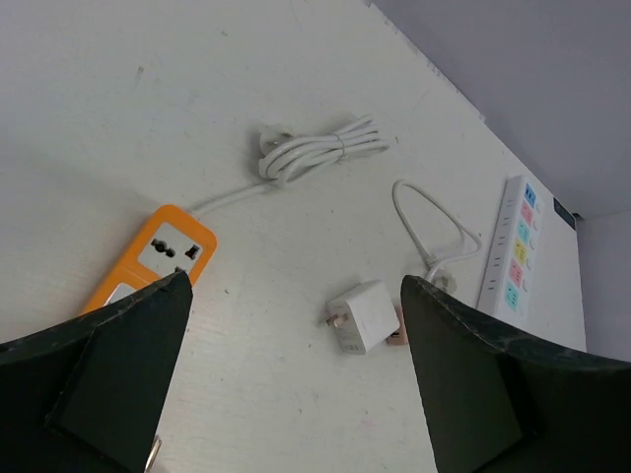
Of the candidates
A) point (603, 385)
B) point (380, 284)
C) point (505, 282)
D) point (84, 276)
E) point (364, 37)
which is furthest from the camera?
point (505, 282)

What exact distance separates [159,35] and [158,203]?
14.7 cm

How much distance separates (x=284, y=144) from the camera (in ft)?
1.094

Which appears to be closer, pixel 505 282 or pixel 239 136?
pixel 239 136

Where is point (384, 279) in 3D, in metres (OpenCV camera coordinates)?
(0.085, 0.044, 0.432)

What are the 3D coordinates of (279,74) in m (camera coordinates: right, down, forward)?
(-0.030, -0.171, 0.398)

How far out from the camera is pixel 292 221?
0.370 metres

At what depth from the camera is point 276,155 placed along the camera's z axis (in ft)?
1.081

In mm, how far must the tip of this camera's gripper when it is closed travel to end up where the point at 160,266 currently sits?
141

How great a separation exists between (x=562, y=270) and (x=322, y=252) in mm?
611

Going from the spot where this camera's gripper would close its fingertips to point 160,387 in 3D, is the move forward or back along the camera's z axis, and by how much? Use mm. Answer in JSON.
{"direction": "back", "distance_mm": 27}

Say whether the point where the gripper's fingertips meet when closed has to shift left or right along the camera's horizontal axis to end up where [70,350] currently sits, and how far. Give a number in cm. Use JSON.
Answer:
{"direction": "left", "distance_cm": 4.3}

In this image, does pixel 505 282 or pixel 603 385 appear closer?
pixel 603 385

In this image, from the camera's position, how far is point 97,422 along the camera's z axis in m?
0.086

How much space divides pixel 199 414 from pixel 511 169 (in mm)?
664

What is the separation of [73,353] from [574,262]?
941mm

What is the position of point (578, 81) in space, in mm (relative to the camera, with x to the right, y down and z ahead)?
(411, -242, 582)

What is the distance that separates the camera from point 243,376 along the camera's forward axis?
0.308 meters

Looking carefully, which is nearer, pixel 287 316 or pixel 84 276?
pixel 84 276

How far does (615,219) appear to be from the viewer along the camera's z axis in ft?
2.790

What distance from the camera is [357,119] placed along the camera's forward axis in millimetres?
415

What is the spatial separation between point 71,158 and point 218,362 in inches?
7.11

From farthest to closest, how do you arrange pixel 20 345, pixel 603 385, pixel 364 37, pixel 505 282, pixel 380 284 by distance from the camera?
1. pixel 505 282
2. pixel 364 37
3. pixel 380 284
4. pixel 20 345
5. pixel 603 385

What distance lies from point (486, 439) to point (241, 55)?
0.380m

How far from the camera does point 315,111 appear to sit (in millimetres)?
419

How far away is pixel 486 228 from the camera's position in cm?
59.8

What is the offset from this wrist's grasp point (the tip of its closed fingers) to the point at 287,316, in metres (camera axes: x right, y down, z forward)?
(-0.013, 0.051, 0.196)
